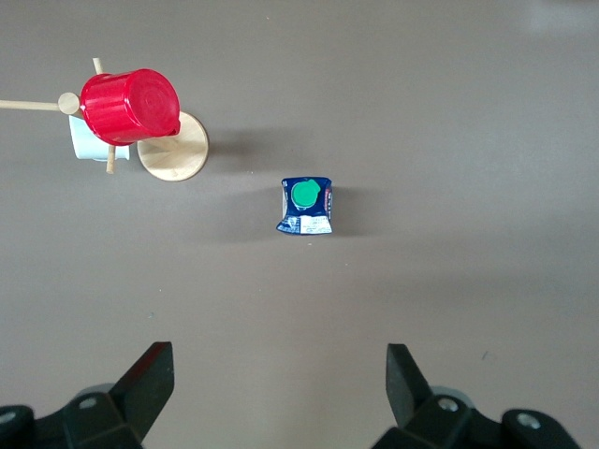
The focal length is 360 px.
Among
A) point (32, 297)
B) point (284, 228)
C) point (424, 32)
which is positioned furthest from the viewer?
point (32, 297)

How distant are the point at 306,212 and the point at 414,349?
38.6 cm

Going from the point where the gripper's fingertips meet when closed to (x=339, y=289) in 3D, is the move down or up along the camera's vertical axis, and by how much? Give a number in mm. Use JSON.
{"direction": "down", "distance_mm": 50}

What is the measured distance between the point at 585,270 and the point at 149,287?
802 millimetres

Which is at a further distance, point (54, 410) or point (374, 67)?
point (54, 410)

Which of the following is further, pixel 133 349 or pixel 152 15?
pixel 133 349

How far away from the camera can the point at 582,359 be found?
67.0cm

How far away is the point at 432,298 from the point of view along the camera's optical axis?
0.665m

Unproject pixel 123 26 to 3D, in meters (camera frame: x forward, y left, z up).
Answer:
(0.633, 0.316, 0.356)

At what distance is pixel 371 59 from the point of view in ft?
2.073

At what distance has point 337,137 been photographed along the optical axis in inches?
25.36

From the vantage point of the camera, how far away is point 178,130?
41.9cm

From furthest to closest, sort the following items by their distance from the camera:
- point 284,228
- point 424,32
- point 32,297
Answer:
point 32,297, point 424,32, point 284,228

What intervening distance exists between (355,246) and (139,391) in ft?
1.838

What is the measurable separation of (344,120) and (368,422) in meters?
0.565

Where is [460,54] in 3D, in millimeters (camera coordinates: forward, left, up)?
(629, -277, 304)

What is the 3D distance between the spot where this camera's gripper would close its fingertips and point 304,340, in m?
0.532

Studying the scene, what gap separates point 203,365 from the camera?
68.3 cm

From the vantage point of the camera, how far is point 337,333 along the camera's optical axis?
2.209ft

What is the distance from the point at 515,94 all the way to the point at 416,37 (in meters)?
0.200

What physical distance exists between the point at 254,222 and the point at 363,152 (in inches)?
9.17

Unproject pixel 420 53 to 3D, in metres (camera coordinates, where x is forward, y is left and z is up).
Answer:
(0.630, -0.207, 0.306)

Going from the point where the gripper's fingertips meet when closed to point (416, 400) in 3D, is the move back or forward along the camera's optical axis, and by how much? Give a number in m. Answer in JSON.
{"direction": "back", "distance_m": 0.051}

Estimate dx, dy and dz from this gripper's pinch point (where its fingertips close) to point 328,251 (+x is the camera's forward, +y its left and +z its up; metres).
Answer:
(0.497, -0.058, 0.021)

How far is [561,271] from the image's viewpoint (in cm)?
65.7

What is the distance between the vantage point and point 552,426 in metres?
0.095

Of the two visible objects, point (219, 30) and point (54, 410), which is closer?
point (219, 30)
